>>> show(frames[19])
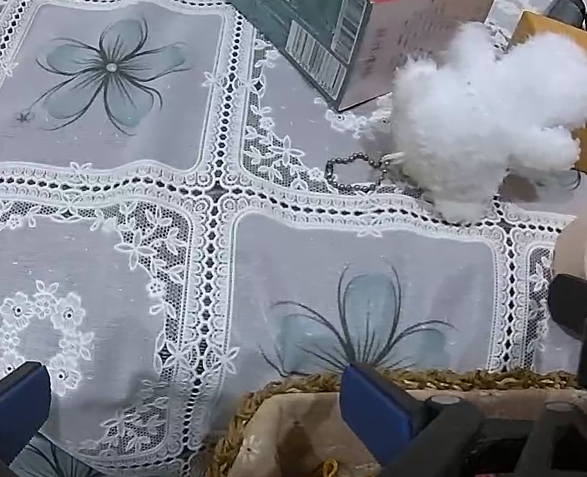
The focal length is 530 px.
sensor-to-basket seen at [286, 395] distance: 16.6 centimetres.
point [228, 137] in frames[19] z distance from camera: 21.4 centimetres.
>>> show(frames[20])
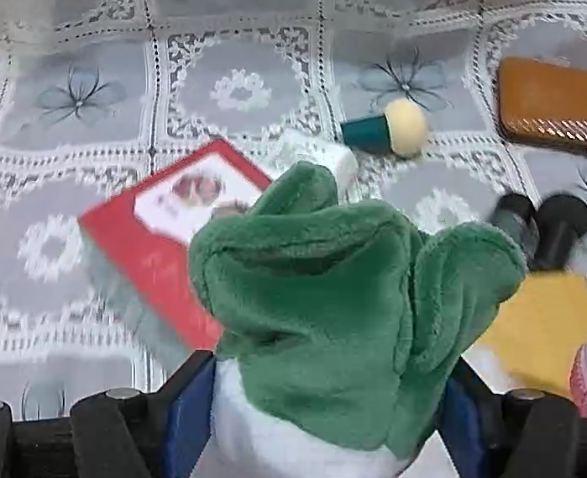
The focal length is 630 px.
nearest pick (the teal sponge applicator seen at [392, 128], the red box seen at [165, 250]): The red box.
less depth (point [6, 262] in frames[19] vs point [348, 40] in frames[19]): Point [6, 262] in frames[19].
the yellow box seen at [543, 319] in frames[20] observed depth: 29.9 centimetres.
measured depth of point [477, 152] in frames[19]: 19.2 centimetres.
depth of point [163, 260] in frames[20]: 28.0 centimetres.
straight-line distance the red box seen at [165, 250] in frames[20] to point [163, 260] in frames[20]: 0.6 centimetres.
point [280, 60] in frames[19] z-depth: 24.3 centimetres.
